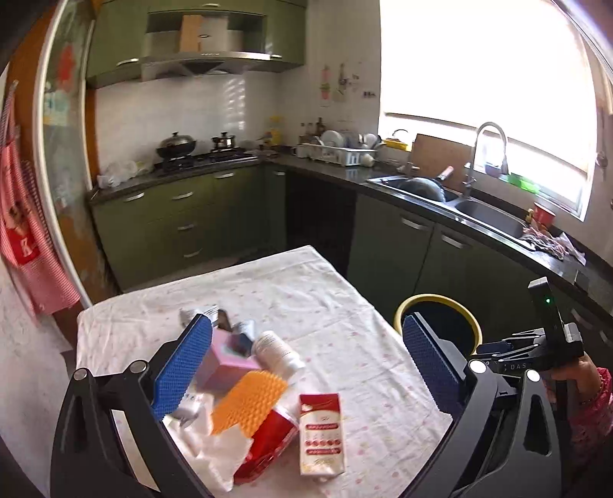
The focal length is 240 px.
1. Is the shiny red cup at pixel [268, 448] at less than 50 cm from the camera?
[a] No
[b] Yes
b
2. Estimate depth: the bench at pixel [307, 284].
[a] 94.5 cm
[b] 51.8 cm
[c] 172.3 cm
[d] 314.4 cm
b
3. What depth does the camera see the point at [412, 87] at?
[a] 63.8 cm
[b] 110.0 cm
b
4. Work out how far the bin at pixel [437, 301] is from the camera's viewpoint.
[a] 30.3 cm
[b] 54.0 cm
b
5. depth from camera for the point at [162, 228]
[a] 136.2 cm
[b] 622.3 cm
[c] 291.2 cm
a
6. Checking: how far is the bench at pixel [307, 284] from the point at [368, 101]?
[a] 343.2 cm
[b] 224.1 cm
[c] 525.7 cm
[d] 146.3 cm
d
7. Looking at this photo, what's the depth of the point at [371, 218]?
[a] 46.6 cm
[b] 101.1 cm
b
